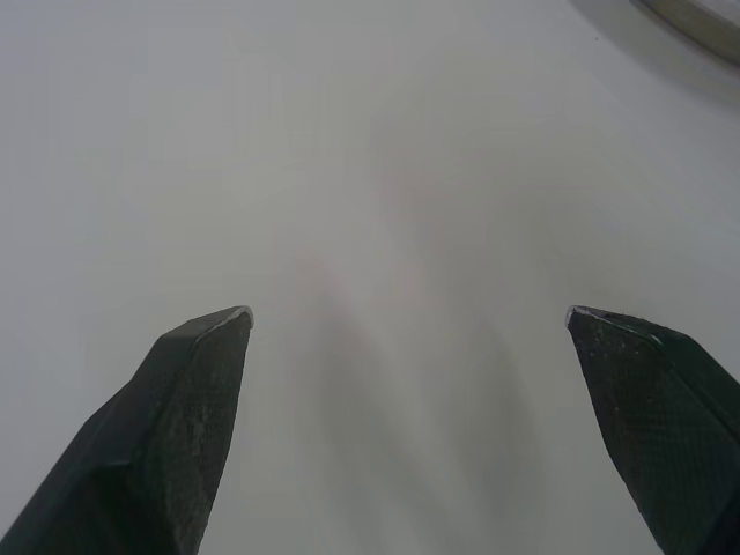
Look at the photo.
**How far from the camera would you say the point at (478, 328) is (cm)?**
14.1

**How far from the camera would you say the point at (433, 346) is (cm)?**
14.1

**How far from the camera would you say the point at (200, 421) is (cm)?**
7.1

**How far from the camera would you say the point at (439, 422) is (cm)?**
13.9

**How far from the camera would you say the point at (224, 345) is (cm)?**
8.4

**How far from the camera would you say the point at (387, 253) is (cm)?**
15.1

